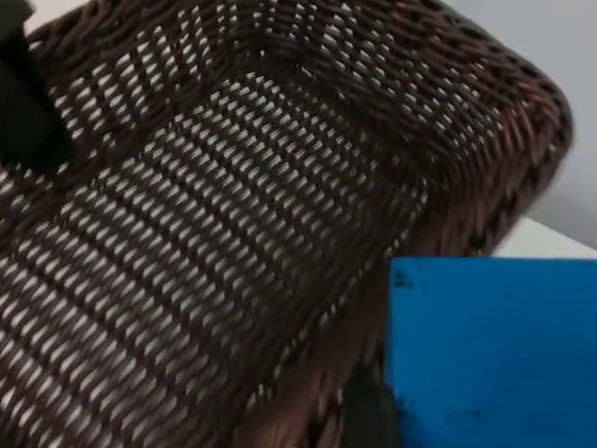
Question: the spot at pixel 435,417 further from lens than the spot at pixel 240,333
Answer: no

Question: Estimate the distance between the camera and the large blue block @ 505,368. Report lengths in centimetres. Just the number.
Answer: 9.8

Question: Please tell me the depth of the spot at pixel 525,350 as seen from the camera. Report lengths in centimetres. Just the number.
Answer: 9.9

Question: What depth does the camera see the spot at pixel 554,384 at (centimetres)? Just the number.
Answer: 9.6

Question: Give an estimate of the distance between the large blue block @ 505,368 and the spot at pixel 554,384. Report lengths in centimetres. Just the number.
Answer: 0.7

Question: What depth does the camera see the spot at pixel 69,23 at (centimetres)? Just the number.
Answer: 36.0

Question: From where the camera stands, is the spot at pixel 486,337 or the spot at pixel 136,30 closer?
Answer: spot at pixel 486,337

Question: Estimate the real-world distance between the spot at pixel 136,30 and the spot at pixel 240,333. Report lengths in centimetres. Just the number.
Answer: 20.1

